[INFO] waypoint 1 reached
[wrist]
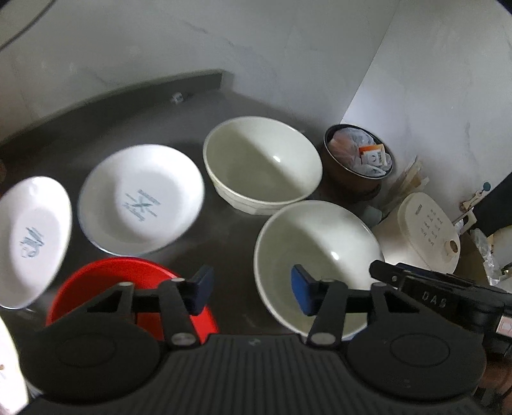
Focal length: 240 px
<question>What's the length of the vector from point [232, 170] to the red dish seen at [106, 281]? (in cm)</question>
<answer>23.6 centimeters</answer>
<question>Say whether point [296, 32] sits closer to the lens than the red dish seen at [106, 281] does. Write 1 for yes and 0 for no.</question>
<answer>0</answer>
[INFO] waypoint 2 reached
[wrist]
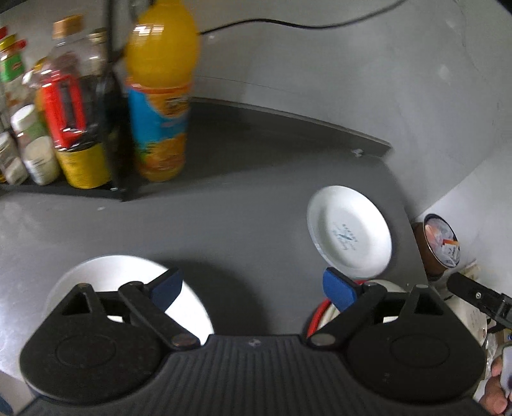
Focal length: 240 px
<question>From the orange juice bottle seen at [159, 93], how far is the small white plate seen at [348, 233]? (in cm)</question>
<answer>35.7 centimeters</answer>
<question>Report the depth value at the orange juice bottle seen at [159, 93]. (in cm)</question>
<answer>21.7 centimeters</answer>
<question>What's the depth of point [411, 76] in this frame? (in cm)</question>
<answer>35.8 centimeters</answer>
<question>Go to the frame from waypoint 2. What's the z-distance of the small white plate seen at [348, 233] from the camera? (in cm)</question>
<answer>39.1 centimeters</answer>
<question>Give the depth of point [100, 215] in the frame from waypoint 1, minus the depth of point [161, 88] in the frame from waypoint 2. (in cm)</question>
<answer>5.5 centimeters</answer>
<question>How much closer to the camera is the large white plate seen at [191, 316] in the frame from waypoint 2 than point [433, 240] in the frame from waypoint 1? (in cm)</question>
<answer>13.9 centimeters</answer>
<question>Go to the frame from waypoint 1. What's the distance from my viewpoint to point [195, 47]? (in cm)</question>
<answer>37.2 centimeters</answer>
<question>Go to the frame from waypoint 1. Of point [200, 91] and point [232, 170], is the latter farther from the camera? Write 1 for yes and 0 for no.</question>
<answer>0</answer>
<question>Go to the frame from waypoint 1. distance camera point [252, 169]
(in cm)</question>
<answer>36.4 centimeters</answer>
